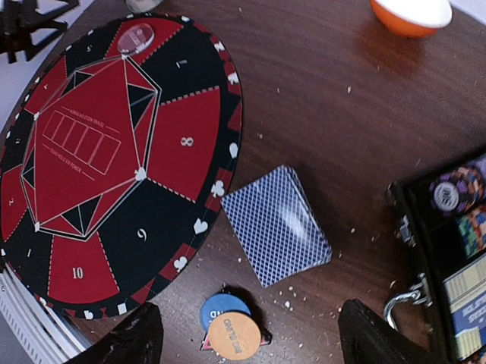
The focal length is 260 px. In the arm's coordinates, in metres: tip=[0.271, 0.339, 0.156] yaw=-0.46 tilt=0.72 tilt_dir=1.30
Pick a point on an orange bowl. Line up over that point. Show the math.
Orange bowl: at (407, 18)
Spot straight below the gripper: (272, 286)
Offset right in the picture: about 0.171 m
Offset up in the picture: about 0.256 m
Picture right, in the arm's axes = (cos(yaw), sin(yaw)) = (cos(-0.46), sin(-0.46)) = (0.896, -0.444)
Picture up, in the arm's axes = (-sin(yaw), cos(yaw)) = (0.444, 0.896)
Move = offset right * picture right + offset up * picture up = 0.171 * (0.896, -0.444) + 0.256 * (0.444, 0.896) = (0.267, 0.153) m
Goal = tip + move = (0.271, 0.339) + (0.267, 0.153) = (0.538, 0.492) m
Length of the move = sqrt(0.267^2 + 0.153^2) = 0.308 m
Lined up before moving (within 0.02 m)? 0.308 >= 0.02, so no
